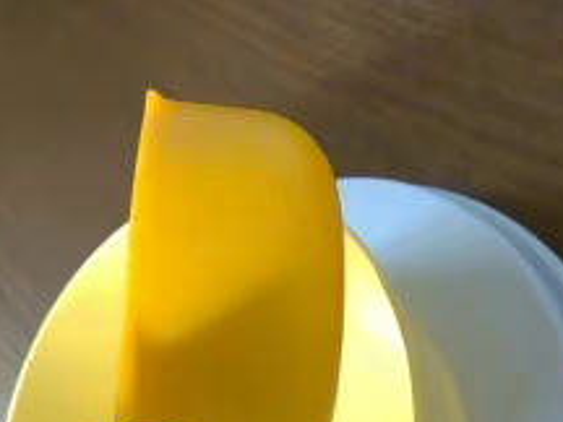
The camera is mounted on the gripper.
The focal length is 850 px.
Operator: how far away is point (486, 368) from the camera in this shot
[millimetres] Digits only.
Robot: 201
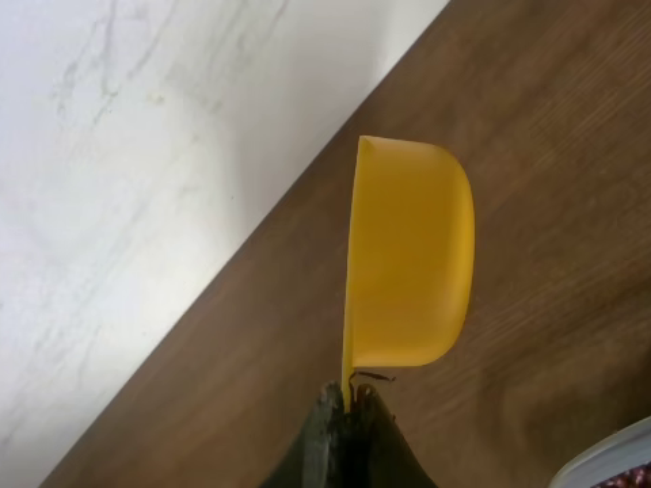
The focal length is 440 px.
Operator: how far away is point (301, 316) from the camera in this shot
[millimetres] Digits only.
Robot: 417
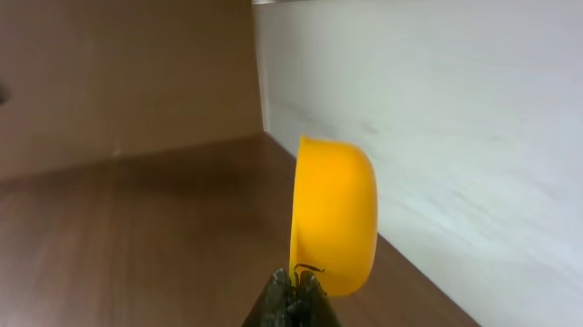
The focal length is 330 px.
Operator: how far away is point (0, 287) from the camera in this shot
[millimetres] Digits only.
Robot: 465
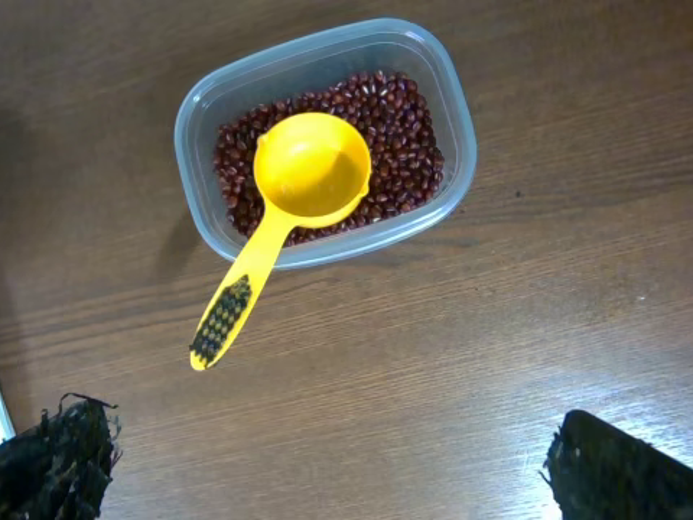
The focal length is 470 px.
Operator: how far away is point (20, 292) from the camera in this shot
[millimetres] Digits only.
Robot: 343
